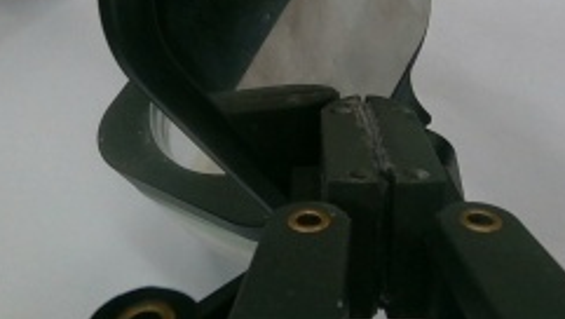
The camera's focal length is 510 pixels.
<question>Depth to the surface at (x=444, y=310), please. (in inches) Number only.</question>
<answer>3</answer>
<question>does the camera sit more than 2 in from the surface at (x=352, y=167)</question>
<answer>yes</answer>
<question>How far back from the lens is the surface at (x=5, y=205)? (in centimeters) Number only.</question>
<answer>27</answer>
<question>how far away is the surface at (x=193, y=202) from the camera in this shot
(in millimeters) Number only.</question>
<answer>118</answer>
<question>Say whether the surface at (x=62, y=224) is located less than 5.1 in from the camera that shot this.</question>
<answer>no</answer>
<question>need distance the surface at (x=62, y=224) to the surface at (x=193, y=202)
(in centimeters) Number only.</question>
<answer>16</answer>
